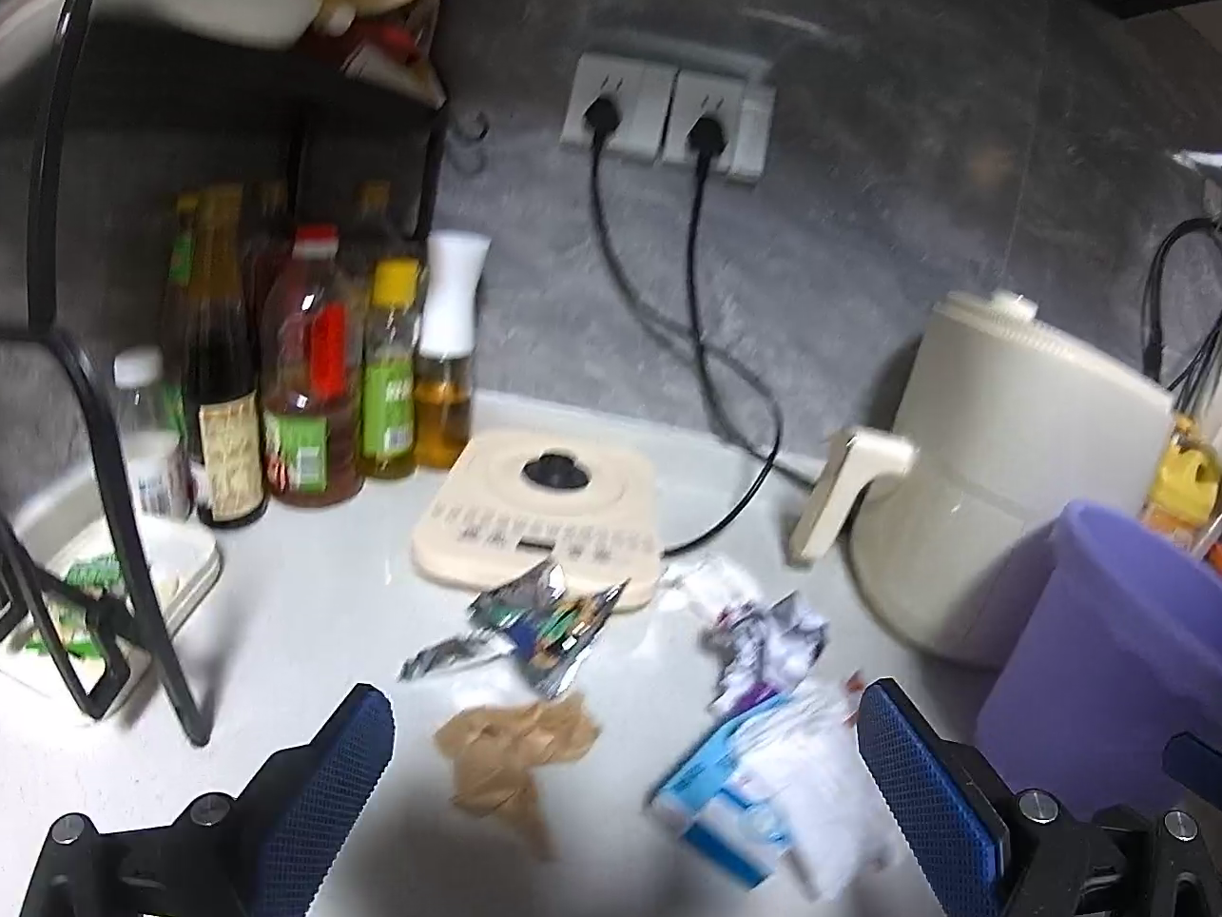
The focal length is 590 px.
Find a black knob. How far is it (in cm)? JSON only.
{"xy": [552, 470], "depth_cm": 47.5}
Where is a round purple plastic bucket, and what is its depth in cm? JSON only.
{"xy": [1053, 719], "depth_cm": 23.5}
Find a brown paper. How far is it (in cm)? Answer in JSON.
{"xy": [493, 749], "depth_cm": 24.0}
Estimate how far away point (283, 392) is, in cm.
37.1
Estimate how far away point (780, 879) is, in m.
0.231
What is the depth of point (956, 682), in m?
0.377
